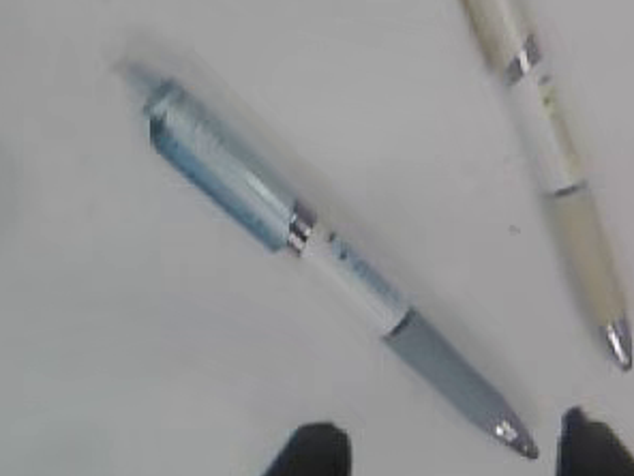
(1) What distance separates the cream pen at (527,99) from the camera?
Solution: approx. 26.6cm
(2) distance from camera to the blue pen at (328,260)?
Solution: approx. 27.1cm
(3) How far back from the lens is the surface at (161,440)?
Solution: approx. 27.9cm
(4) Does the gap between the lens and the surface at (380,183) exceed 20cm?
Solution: yes
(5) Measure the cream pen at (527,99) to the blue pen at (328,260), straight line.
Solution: approx. 6.6cm
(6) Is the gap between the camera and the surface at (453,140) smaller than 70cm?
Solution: yes
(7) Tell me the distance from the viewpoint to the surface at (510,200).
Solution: approx. 27.7cm
